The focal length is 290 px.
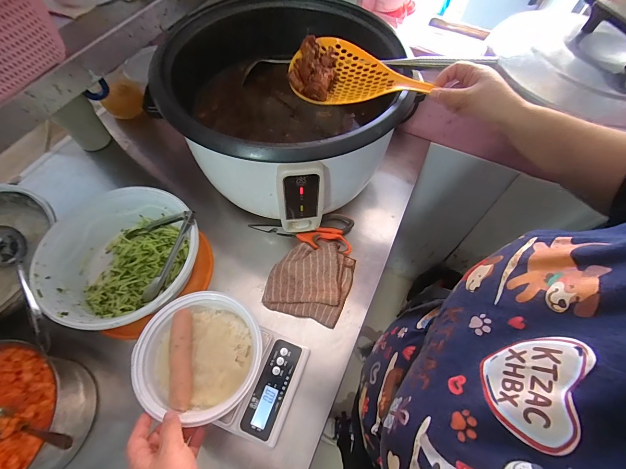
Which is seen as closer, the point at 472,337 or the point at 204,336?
the point at 472,337

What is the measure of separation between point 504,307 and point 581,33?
628 millimetres

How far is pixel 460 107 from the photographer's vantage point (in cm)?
40.8

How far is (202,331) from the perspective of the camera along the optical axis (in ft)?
1.422

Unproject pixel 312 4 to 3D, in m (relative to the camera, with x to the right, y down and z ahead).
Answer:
(-0.001, -0.478, 0.605)

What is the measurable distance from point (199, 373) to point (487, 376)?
364mm

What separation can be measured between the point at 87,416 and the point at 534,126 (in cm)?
73.6

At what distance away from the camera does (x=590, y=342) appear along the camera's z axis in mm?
170

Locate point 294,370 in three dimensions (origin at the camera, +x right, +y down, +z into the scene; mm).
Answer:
(-30, 219, 468)

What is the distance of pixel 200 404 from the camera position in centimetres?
38.7

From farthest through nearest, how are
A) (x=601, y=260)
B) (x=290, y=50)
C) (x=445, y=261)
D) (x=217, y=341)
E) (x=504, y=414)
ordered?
(x=445, y=261) → (x=290, y=50) → (x=217, y=341) → (x=601, y=260) → (x=504, y=414)

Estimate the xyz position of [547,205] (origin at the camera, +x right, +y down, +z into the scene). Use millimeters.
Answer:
(606, -75, 752)

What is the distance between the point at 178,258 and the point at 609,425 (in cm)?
54.1

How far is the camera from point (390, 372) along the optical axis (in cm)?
32.8

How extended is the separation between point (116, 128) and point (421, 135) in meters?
0.806

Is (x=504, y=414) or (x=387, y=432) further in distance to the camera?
(x=387, y=432)

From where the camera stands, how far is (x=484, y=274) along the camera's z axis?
25.2 cm

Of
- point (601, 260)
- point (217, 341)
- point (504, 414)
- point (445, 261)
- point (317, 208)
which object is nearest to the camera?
point (504, 414)

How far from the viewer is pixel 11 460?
356mm

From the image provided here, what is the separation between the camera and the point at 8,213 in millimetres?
543

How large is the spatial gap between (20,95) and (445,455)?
22.73 inches

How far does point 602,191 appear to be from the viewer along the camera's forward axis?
0.354 m

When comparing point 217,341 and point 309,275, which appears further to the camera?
point 309,275
